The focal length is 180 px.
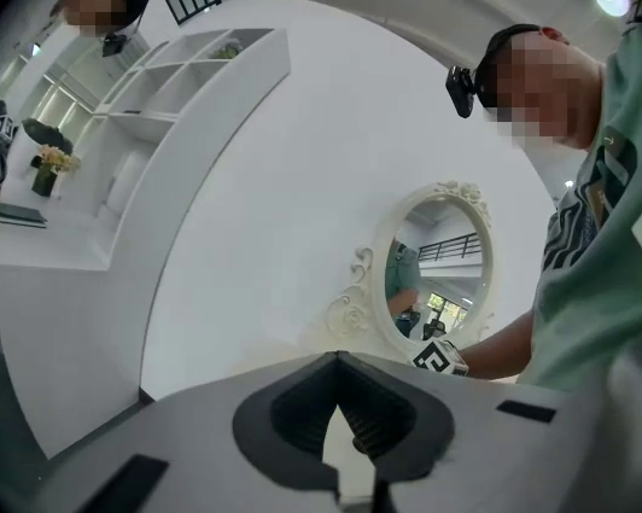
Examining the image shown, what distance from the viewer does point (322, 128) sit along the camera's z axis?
646 mm

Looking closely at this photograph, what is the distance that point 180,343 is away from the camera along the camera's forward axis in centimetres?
57.3

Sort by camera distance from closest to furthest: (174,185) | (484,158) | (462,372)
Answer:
(462,372), (174,185), (484,158)

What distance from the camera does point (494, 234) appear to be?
22.39 inches

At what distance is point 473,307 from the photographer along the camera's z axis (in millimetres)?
573

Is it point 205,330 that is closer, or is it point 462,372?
point 462,372

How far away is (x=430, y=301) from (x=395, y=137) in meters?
0.657

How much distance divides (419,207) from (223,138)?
81.1 cm

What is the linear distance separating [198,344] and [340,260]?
2.009 ft

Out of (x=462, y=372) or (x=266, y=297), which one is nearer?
(x=462, y=372)

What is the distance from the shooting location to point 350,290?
1.845ft

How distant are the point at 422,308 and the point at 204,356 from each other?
830 millimetres

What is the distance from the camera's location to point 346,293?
562mm

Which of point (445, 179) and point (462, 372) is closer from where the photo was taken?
point (462, 372)

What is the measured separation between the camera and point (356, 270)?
0.569m

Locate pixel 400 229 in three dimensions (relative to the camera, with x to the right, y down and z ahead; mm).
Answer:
(277, -96, 605)

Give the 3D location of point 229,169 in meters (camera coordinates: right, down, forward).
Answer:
(-0.356, -0.340, 0.642)

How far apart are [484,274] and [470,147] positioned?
0.584m

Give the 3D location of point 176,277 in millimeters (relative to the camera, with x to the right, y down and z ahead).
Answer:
(-557, 73, 603)

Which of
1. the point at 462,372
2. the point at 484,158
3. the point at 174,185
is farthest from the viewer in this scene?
the point at 484,158

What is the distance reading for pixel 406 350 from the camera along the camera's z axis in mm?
530

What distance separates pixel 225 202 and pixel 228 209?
3.6 centimetres

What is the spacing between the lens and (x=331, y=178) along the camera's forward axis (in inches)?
24.32
